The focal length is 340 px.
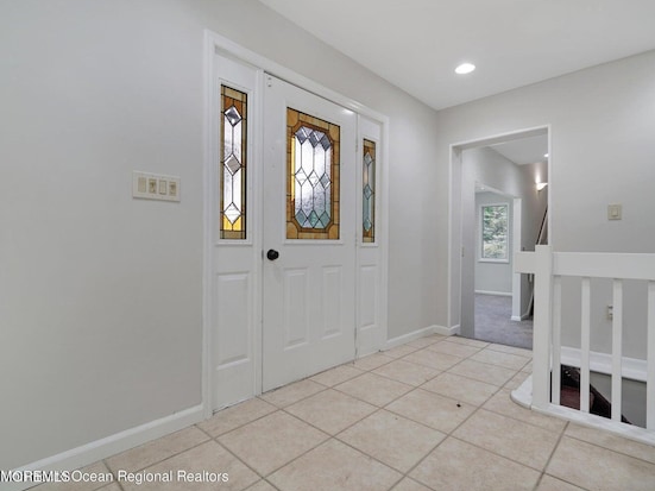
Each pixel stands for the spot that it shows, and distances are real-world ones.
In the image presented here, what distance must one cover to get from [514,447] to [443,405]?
18.1 inches

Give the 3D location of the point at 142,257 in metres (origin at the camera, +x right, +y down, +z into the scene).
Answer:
(-0.90, 0.06, 1.65)

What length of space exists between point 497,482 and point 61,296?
6.47ft

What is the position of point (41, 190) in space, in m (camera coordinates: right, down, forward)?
(-1.17, -0.22, 1.39)

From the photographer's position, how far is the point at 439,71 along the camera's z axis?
9.75 ft

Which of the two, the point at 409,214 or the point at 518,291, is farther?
the point at 518,291

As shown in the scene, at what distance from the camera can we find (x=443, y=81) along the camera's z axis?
3140 millimetres

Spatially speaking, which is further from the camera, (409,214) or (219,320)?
(409,214)

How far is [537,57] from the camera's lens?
8.93ft

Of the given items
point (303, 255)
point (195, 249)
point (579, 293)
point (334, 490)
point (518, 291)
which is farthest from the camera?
point (518, 291)

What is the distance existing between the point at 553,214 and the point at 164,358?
3.27 metres

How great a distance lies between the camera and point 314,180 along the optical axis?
2.52 meters

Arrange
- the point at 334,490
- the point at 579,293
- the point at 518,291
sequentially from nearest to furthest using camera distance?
1. the point at 334,490
2. the point at 579,293
3. the point at 518,291

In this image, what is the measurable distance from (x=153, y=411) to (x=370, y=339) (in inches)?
70.4

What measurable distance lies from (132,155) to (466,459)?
2.11m

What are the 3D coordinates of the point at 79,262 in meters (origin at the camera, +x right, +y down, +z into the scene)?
(-1.08, 0.07, 1.48)

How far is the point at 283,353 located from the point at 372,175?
174 centimetres

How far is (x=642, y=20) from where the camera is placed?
2249 millimetres

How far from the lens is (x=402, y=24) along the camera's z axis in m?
2.34

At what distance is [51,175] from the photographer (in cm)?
141

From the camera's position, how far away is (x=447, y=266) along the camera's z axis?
371 centimetres

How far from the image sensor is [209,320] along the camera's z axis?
190cm
